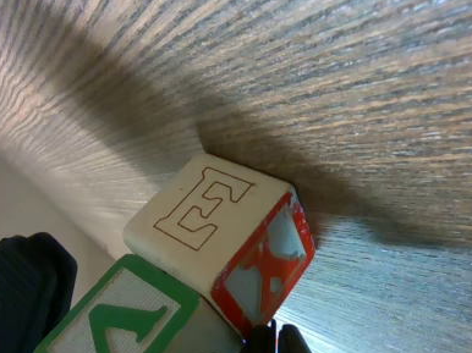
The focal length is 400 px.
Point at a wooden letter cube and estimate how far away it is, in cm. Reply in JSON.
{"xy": [219, 229], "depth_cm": 8.3}
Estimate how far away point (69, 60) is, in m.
0.116
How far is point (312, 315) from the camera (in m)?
0.160
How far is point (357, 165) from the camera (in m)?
0.069
